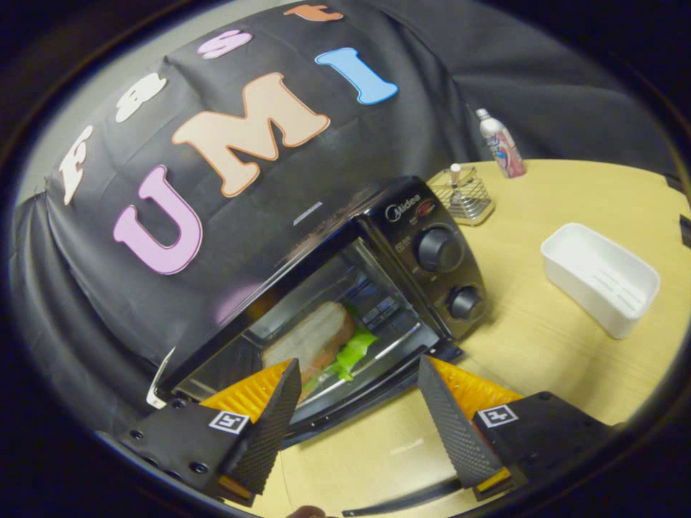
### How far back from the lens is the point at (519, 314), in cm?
The depth is 19.8cm.

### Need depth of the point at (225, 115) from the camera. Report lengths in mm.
446mm.

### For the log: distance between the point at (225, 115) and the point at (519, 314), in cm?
~75.7cm

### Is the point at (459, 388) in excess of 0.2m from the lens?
no

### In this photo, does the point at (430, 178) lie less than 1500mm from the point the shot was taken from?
yes

